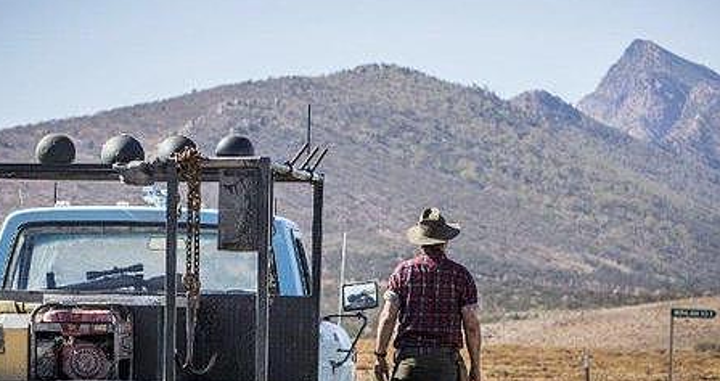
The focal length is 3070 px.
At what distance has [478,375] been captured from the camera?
19.6 metres

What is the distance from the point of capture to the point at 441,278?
19.6 m

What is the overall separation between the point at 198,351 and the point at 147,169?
1.03 meters

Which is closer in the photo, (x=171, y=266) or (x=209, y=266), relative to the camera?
(x=171, y=266)

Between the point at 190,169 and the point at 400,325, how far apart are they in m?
5.44

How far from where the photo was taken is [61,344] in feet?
48.1

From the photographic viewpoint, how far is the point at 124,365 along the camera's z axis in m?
15.0

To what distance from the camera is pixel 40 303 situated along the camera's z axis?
52.5 ft

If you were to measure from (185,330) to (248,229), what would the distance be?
27.4 inches

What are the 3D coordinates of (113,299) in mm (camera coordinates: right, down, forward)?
(-1257, 557, 15626)

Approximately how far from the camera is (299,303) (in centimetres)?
1633

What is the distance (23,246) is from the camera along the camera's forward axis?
18017 mm

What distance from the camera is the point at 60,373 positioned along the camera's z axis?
1469cm

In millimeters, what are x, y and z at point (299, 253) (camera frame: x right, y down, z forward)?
(-375, 390, 19083)

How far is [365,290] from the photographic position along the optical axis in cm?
1879

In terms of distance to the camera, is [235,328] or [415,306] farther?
[415,306]

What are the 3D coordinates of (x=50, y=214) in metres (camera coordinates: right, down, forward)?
(-1.82, 0.14, 18.09)

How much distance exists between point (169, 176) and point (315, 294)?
6.28 feet

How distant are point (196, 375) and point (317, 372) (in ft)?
3.37

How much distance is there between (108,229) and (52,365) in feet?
10.5
